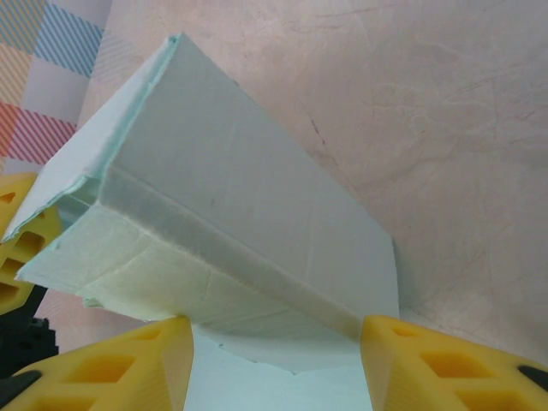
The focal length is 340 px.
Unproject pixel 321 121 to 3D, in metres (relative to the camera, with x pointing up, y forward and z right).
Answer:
(0.042, 0.165, 0.025)

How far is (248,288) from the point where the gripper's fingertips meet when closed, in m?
0.026

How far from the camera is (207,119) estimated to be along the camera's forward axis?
76 millimetres

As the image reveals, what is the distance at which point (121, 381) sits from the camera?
60mm

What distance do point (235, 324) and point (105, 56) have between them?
1.721 feet

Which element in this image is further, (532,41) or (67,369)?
(532,41)

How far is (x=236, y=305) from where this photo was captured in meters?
0.082

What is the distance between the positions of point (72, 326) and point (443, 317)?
415mm

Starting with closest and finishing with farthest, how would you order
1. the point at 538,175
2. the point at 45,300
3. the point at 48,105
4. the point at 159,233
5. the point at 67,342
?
the point at 159,233
the point at 538,175
the point at 67,342
the point at 45,300
the point at 48,105

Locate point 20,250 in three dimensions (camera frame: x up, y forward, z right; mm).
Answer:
(-20, 150, -112)

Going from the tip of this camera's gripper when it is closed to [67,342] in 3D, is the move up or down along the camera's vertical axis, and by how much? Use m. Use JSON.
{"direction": "down", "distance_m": 0.125}

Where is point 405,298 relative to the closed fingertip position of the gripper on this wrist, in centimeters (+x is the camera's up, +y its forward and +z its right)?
(0.2, 2.9, 4.8)

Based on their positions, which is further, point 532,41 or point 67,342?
point 67,342

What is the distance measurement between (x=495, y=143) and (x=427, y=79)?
0.123 feet

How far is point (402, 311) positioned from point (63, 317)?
44.0 cm

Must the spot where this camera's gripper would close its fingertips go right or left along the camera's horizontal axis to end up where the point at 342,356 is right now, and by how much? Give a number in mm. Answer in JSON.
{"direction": "right", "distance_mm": 21}

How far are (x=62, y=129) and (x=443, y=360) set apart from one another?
2.260 ft

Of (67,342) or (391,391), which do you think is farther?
(67,342)

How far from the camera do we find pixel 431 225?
119 mm

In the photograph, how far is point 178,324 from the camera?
0.084m

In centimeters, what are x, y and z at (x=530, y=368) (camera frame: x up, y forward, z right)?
(-3.0, 6.2, 4.8)

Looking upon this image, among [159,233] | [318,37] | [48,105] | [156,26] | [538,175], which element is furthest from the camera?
[48,105]

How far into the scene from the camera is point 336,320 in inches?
3.44

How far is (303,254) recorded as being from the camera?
8.5 cm

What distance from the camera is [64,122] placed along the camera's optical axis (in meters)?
0.596

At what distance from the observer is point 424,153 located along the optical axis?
126 mm

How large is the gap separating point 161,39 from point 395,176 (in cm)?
30.7
